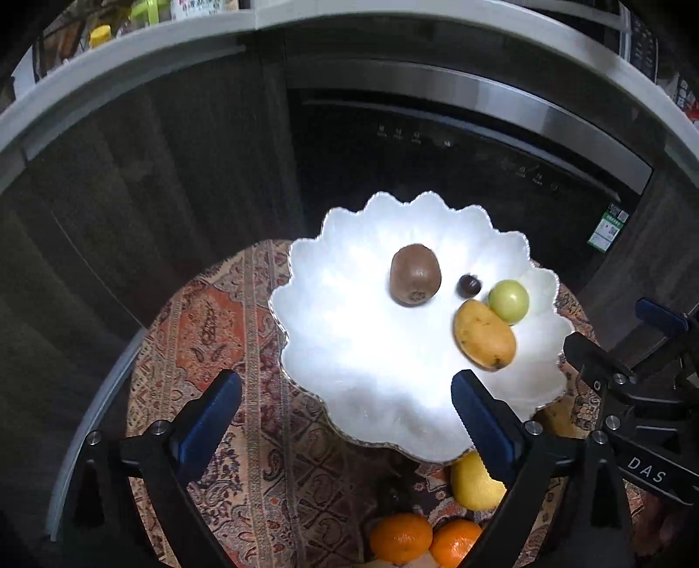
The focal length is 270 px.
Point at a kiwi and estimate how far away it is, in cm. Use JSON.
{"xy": [416, 275], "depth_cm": 24.9}
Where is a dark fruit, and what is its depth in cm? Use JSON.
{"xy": [469, 285], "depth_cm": 26.8}
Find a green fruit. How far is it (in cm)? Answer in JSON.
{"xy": [508, 298], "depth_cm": 23.3}
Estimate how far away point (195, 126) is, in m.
0.29
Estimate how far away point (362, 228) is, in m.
0.30
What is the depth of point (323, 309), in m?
0.27
